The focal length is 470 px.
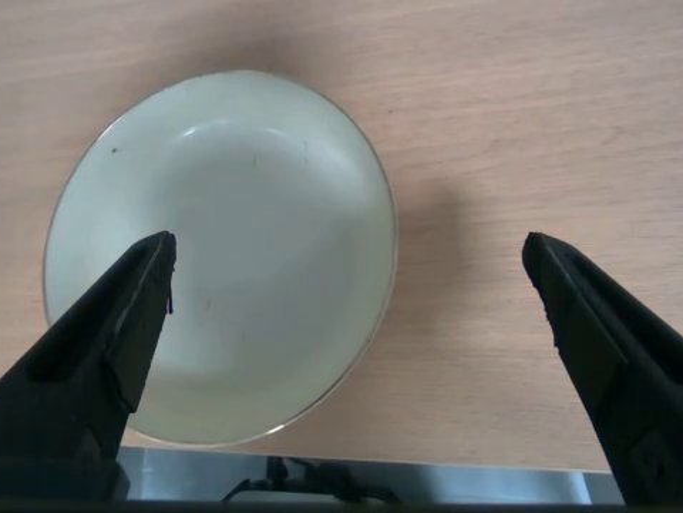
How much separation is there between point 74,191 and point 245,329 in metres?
0.094

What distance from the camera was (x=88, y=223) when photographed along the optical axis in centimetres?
19.6

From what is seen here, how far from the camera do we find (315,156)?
0.626 feet

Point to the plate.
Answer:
(226,250)

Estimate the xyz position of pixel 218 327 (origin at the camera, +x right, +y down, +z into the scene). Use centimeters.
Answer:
(-5.1, 2.9, 19.0)

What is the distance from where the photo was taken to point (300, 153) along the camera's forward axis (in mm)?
193

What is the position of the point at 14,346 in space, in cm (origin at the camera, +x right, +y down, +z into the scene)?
(-15.7, 4.4, 21.7)

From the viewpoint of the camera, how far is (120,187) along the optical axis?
20.1 cm

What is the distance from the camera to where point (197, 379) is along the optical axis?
0.601 feet

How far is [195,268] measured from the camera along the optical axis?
19.7 centimetres

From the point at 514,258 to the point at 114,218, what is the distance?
167mm

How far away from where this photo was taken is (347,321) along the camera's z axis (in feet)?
0.582

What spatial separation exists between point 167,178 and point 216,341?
75 mm

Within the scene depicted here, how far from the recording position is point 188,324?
192 millimetres

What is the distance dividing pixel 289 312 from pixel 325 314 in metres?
0.015
